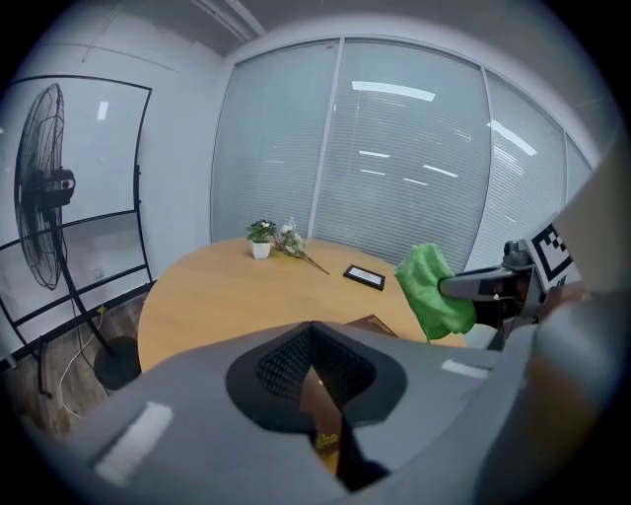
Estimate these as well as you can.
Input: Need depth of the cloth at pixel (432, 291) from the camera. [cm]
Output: Roughly 18.1 centimeters
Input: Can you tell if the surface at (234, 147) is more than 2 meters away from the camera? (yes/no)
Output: No
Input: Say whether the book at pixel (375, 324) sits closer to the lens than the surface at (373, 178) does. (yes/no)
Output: Yes
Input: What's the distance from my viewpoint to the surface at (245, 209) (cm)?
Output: Roughly 115.1 centimeters
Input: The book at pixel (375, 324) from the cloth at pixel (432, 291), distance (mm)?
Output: Roughly 130 millimeters
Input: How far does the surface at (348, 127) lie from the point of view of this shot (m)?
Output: Roughly 0.767 meters
